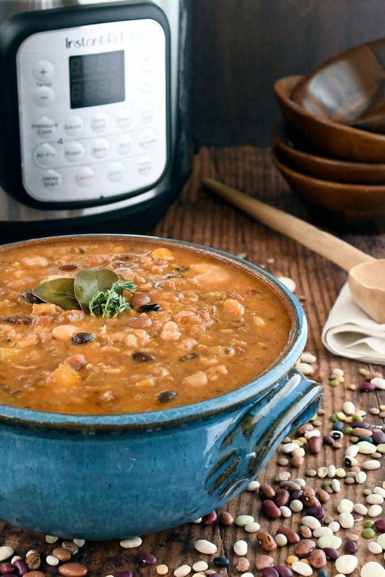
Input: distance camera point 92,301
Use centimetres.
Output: 80.0 centimetres
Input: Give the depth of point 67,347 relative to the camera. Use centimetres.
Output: 75.9 centimetres
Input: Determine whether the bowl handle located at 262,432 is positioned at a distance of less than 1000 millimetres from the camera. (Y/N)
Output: Y
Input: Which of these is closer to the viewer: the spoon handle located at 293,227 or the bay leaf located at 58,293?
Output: the bay leaf
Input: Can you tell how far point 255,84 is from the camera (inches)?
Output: 56.4 inches
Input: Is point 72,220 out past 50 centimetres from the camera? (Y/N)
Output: Y
